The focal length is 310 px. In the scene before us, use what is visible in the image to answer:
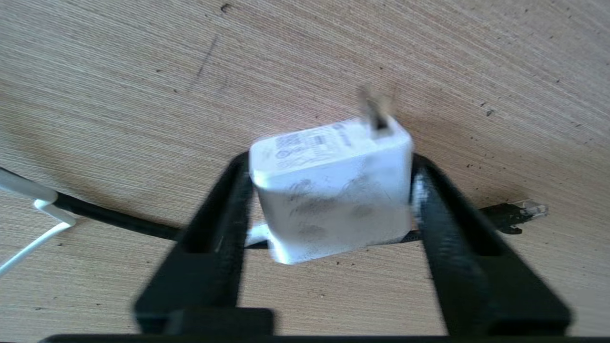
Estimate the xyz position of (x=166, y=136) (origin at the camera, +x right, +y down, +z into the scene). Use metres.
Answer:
(-0.059, -0.017, 0.130)

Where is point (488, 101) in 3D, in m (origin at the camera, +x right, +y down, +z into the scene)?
(0.083, -0.034, 0.139)

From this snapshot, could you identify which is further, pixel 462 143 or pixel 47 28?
pixel 462 143

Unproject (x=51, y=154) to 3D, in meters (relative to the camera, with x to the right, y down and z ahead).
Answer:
(-0.106, -0.009, 0.128)

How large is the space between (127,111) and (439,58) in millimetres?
128

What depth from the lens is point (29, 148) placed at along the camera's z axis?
0.412 feet

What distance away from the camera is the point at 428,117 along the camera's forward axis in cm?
13.9

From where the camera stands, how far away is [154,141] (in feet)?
0.429

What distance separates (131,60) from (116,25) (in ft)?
0.040

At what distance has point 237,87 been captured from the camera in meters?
0.122

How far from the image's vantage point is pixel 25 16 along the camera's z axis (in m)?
0.103

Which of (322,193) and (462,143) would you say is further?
(462,143)

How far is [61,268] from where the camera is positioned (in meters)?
0.157

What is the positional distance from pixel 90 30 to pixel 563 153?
0.727ft

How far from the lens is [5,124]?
120 mm

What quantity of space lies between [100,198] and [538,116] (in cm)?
20.9

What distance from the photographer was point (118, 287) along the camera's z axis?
167mm

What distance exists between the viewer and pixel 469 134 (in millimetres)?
147

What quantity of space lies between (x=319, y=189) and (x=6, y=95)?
122 mm

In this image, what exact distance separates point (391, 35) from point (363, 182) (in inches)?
2.34
